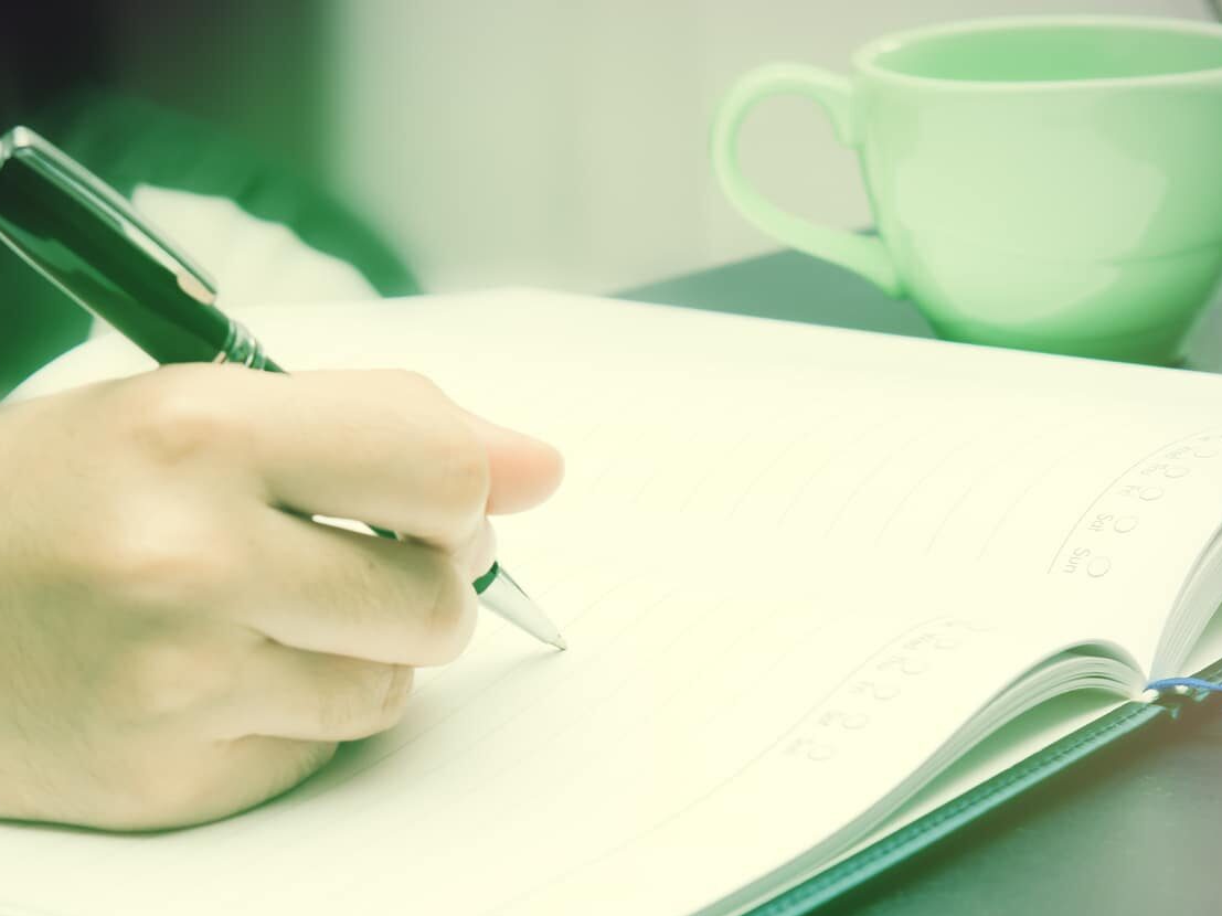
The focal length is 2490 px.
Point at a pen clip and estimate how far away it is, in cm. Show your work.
Location: (110, 209)
Edge pixels: (13, 129), (214, 294)
Apparent size = sqrt((214 - 13)^2 + (294 - 129)^2) = 260 px
Real size ≈ 3.8 cm
Distance = focal length * real size / apparent size = 2490 * 3.8 / 260 = 36.4 cm
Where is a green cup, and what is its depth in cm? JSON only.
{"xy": [1038, 172], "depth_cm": 53.6}
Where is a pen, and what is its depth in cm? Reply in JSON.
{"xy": [126, 274], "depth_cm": 36.8}
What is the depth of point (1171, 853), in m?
0.362
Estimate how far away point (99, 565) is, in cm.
35.9
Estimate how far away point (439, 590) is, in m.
0.374
